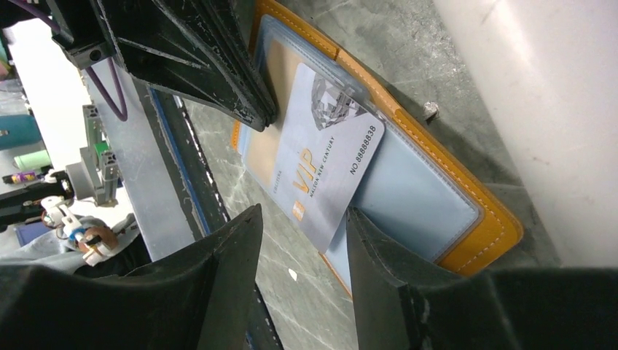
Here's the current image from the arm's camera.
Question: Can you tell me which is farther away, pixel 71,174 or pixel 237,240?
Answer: pixel 71,174

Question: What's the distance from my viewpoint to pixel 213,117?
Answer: 26.1 centimeters

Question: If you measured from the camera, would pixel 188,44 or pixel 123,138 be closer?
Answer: pixel 188,44

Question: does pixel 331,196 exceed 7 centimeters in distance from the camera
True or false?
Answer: true

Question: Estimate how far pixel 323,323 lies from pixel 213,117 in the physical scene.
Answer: 18.0 centimeters

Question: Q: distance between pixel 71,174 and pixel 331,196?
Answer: 103.2 centimeters

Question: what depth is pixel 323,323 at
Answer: 21.8 centimeters

